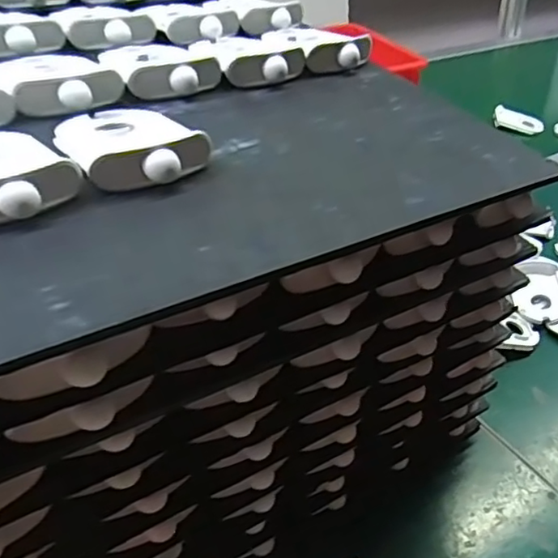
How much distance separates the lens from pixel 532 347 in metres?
0.54

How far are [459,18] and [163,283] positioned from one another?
1.37 metres

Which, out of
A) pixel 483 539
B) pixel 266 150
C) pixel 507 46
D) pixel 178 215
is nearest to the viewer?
pixel 178 215

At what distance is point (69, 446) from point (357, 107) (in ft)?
0.86

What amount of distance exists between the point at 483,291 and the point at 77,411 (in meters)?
0.24

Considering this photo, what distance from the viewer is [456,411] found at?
1.450ft

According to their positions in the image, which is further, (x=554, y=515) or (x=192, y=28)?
(x=192, y=28)

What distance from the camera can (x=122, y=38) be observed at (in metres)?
0.46

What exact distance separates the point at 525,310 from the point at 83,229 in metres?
0.45

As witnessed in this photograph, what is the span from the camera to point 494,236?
32.9 cm

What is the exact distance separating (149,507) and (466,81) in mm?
1371

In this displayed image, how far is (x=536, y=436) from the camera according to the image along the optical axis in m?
0.46

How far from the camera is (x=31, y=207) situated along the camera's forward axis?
11.02 inches

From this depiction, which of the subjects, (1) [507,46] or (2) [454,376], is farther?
(1) [507,46]

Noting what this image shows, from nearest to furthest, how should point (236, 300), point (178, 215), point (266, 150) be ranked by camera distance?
point (236, 300) → point (178, 215) → point (266, 150)

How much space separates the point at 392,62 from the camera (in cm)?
96.5

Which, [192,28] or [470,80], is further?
[470,80]

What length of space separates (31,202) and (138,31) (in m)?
0.23

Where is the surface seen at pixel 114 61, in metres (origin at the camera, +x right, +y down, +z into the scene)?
(-0.094, -0.132, 0.425)

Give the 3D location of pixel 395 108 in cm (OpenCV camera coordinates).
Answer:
(8.1, -10.9, 39.3)

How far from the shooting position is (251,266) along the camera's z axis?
25.8 cm

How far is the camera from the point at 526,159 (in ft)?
1.10

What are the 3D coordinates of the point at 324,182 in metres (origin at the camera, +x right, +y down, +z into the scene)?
(0.027, -0.048, 0.312)
